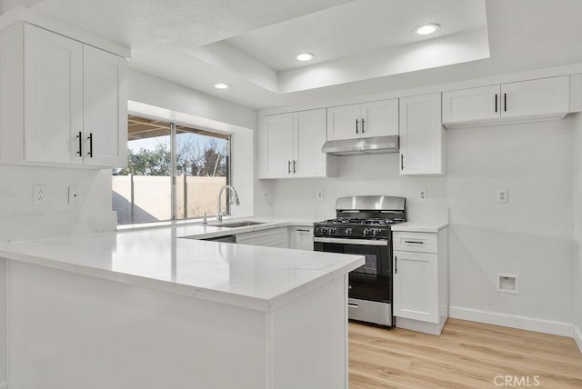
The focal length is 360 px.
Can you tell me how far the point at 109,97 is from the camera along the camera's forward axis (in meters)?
2.30

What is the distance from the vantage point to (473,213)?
3.43 m

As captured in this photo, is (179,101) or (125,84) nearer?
(125,84)

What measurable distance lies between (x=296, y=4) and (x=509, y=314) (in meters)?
3.18

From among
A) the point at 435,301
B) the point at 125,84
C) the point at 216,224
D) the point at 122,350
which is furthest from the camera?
the point at 216,224

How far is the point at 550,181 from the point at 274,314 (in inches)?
124

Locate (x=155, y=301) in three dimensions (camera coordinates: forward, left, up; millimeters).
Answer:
(1290, 490, -385)

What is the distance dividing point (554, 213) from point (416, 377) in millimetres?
1951

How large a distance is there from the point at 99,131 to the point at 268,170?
7.47 ft

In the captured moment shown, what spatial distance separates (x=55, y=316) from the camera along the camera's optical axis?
171 centimetres

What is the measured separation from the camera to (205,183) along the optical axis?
4.07m

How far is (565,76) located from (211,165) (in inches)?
135

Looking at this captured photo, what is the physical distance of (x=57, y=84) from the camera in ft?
6.64

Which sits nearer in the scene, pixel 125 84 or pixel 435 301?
pixel 125 84

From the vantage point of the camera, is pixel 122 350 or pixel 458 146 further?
pixel 458 146

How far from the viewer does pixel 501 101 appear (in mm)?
3051

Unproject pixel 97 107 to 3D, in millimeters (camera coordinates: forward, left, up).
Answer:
(2236, 1206, 542)

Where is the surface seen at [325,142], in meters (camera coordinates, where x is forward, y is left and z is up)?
(3.92, -0.37, 0.57)

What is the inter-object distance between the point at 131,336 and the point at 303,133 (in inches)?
121

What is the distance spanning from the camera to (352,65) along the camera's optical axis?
3291 mm

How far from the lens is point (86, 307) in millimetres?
1543

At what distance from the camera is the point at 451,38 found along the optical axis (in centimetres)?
284

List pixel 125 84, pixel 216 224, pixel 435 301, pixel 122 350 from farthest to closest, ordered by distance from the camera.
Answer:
pixel 216 224
pixel 435 301
pixel 125 84
pixel 122 350
